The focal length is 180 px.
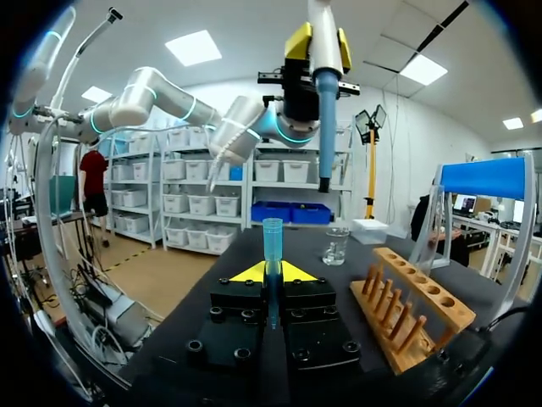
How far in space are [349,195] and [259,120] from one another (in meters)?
2.147

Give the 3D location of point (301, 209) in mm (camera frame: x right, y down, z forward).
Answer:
(283, 120, 1832)

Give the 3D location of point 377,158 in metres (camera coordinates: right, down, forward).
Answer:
(1.504, -0.585, 2.266)

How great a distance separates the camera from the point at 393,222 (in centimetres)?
230.3

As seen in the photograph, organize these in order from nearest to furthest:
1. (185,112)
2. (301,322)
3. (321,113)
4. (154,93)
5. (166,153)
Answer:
(301,322) < (321,113) < (154,93) < (185,112) < (166,153)

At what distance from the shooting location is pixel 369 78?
6.526 feet

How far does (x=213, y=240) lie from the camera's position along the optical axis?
6.430 feet

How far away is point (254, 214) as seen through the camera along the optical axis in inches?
74.16

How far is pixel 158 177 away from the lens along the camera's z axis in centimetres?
217.7

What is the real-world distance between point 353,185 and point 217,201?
156.4 centimetres

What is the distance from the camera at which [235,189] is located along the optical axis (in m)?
2.356

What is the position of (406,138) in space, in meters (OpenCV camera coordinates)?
(2.152, -0.972, 2.225)

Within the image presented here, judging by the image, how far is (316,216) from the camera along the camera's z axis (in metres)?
1.828

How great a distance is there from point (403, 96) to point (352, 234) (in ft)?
10.369

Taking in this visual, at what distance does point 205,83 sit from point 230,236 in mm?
2494

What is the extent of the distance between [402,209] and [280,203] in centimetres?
193.1

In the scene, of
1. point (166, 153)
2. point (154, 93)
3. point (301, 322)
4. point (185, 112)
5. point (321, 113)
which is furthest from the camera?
point (166, 153)

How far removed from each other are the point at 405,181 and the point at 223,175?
266.3cm

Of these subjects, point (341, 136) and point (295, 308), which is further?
point (341, 136)

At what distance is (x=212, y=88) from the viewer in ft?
7.858

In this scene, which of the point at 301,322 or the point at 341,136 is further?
the point at 341,136

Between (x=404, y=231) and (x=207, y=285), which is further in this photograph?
(x=404, y=231)

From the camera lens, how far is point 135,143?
2025mm
